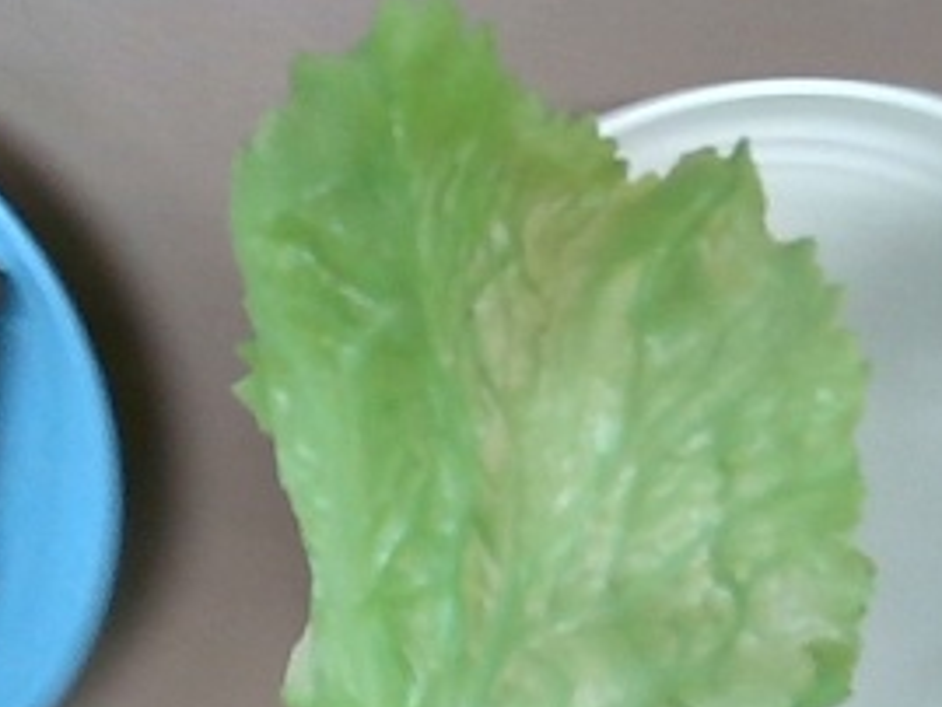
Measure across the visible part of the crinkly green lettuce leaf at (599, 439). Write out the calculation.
Real span ≈ 6.5 cm
Edges: (285, 487), (863, 400)
Span in pixels = √((863 − 285)² + (487 − 400)²) = 585 px
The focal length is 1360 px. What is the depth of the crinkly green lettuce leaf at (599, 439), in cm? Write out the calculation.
Depth = focal length × real span / span in pixels = 1360 × 6.5 / 585 = 15.1 cm
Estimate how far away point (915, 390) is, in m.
0.310
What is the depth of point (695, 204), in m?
0.148
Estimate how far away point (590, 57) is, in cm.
30.4
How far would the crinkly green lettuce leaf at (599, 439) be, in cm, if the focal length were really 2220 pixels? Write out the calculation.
Depth = focal length × real span / span in pixels = 2220 × 6.5 / 585 = 24.7 cm
